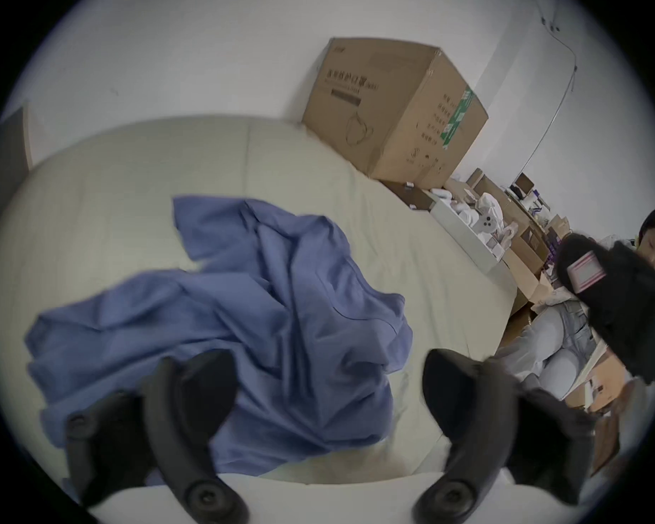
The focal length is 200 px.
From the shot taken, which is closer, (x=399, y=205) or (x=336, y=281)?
(x=336, y=281)

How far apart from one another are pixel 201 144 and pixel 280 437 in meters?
0.639

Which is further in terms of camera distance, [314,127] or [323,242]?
[314,127]

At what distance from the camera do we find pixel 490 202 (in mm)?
862

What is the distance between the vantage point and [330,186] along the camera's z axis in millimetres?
467

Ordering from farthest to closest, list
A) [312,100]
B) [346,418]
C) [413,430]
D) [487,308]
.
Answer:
[312,100], [487,308], [413,430], [346,418]

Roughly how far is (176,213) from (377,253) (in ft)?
1.127

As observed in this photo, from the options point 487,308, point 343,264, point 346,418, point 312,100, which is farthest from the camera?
point 312,100

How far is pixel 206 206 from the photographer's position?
0.860 feet

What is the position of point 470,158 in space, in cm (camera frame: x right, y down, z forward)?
(158.1, -115.4, 167.8)

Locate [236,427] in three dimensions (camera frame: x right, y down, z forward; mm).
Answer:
(-82, 149, 129)

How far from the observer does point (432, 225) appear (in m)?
0.559

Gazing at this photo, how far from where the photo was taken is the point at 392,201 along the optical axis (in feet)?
1.810

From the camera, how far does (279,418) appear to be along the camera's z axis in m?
0.145

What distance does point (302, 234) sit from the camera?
11.44 inches

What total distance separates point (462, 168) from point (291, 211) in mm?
2310

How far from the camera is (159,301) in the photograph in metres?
0.168

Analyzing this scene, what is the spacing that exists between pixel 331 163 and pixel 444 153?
0.493 m

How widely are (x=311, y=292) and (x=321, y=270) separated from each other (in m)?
0.044

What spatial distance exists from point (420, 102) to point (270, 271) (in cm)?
62.2

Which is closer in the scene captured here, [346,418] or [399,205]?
[346,418]

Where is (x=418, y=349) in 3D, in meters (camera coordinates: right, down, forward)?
(0.131, 0.127, 0.255)

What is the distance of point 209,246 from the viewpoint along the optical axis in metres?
0.241
